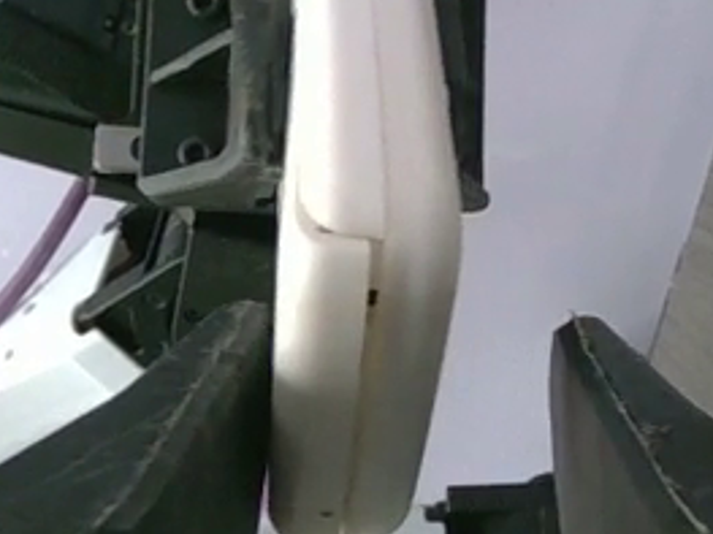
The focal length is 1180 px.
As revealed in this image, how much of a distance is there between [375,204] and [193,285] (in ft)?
0.79

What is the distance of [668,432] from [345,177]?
0.126 ft

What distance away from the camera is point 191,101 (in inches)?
9.05

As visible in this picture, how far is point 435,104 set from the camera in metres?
0.13

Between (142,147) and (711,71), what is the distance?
1.859 feet

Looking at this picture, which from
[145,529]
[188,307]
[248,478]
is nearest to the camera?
[145,529]

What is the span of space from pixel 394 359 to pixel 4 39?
0.23 meters

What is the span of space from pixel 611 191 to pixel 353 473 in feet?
2.17

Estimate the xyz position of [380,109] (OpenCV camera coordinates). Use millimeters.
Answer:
(3, -16, 121)

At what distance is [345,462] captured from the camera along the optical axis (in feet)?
0.41

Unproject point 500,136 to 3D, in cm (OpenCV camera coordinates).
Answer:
(9.4, -8.5, 75.2)

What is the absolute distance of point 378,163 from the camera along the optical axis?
0.12 metres

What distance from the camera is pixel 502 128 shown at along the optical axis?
750 mm

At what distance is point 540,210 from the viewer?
2.513 ft

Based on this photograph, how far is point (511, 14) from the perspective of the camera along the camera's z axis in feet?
2.39

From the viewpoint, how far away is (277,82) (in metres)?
0.17

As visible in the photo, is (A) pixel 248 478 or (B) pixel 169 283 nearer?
(A) pixel 248 478

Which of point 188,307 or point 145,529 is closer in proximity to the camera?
point 145,529

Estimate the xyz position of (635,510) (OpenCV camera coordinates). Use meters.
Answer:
(0.021, 0.018, 0.086)

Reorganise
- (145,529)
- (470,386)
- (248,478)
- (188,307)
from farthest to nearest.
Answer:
1. (470,386)
2. (188,307)
3. (248,478)
4. (145,529)

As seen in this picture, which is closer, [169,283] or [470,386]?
[169,283]

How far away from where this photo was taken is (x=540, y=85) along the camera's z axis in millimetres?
743

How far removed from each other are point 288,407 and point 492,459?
708mm
